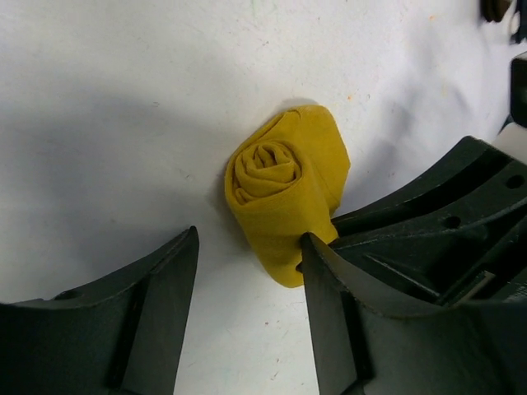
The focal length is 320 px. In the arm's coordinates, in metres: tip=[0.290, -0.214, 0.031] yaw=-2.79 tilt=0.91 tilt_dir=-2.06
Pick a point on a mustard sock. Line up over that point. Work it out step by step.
Mustard sock: at (286, 174)
Where the gripper would land: (242, 234)
Gap right in the image: about 0.013 m
Gap up in the image: about 0.030 m
Image right, in the arm's axes = (cos(yaw), sin(yaw)) = (cos(-2.79), sin(-2.79)) = (-0.939, -0.344)
Image up, in the arm's axes = (-sin(yaw), cos(yaw)) = (0.344, -0.939)
Move = gap right * image right + gap up * image up = 0.013 * (-0.939, -0.344) + 0.030 * (0.344, -0.939) = (-0.002, -0.033) m
New position = tip + move = (0.290, -0.214) + (-0.002, -0.033) = (0.288, -0.247) m
Length of the move = sqrt((-0.002)^2 + (-0.033)^2) = 0.033 m
Lined up already (within 0.02 m)? 0.033 >= 0.02, so no
